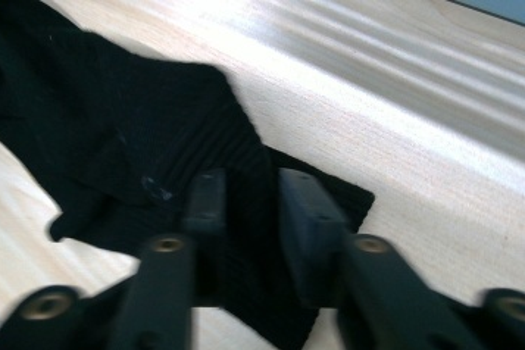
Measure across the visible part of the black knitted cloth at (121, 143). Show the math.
True span ≈ 9.8 cm
Edge pixels: (76, 238), (161, 62)
Span in the image = √((161 − 76)² + (238 − 62)²) = 195 px
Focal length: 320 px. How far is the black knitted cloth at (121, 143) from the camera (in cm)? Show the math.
Distance = focal length × true span / span in the image = 320 × 9.8 / 195 = 16.1 cm
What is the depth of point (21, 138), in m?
0.180
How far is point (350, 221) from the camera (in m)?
0.115
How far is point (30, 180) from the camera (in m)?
0.180
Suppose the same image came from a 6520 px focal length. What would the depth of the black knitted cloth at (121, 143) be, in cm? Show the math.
Distance = focal length × true span / span in the image = 6520 × 9.8 / 195 = 327.7 cm
